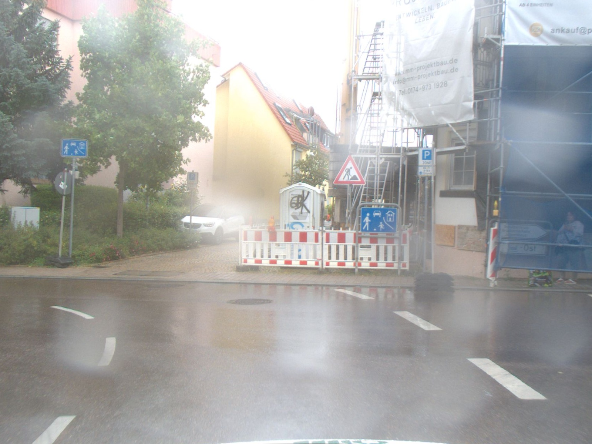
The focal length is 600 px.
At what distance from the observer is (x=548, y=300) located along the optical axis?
1284cm

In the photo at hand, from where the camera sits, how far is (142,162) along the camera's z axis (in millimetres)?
18997

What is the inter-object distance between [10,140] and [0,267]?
3.89 metres

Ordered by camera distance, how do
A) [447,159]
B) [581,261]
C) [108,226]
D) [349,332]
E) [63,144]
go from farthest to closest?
1. [108,226]
2. [63,144]
3. [447,159]
4. [581,261]
5. [349,332]

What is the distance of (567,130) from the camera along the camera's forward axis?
45.7 feet

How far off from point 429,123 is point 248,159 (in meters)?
27.7

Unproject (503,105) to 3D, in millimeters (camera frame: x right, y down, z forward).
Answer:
(4878, -2616, 13939)

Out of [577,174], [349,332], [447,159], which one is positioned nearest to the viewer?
[349,332]

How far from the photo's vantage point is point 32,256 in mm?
16682

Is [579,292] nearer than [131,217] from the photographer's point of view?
Yes

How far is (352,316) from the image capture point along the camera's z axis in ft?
29.9

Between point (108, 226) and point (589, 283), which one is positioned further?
point (108, 226)

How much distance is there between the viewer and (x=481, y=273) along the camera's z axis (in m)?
14.3

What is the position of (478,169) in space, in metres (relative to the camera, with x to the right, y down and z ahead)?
(4.48, -1.22, 14.53)

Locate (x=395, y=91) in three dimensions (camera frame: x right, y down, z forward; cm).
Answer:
(258, -323, 1543)

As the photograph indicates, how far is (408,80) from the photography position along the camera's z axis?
15.0 meters

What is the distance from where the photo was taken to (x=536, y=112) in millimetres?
12699

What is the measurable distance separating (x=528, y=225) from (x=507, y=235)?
0.55m

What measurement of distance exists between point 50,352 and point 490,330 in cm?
893

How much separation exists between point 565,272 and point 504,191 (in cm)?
249

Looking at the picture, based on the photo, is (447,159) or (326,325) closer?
(326,325)

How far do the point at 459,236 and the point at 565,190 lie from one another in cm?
319

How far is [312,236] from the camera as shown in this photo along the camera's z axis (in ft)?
49.6
